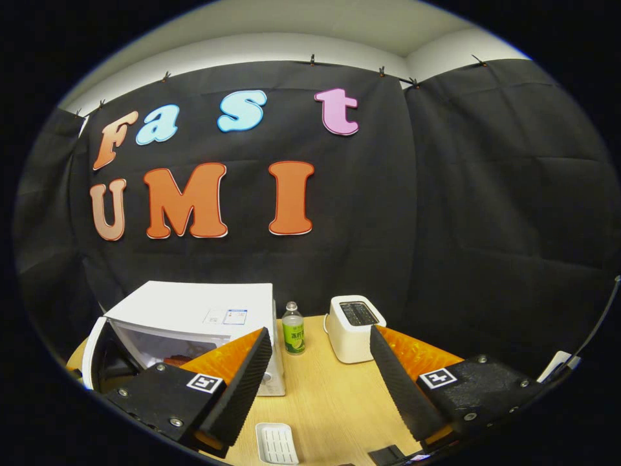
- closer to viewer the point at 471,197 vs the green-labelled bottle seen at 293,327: The green-labelled bottle seen at 293,327
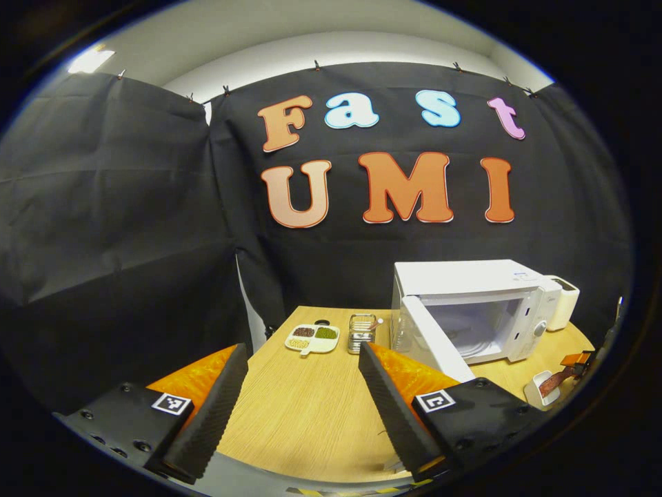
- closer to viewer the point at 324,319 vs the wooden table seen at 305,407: The wooden table seen at 305,407
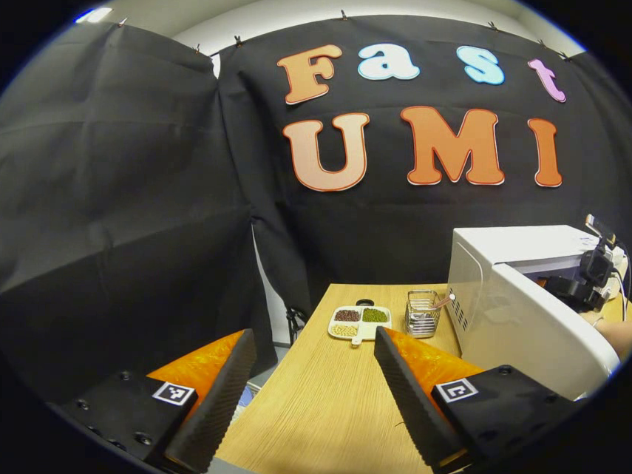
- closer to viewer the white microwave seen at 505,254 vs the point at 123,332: The white microwave seen at 505,254
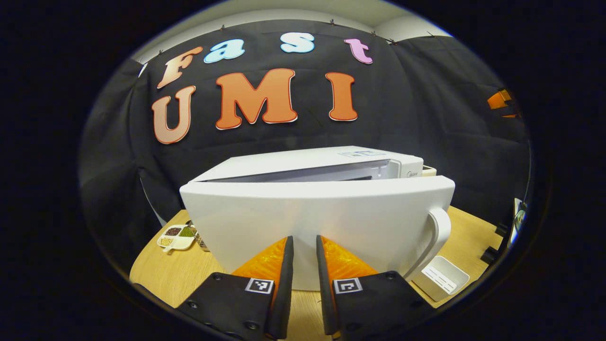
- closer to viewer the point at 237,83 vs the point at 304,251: The point at 304,251
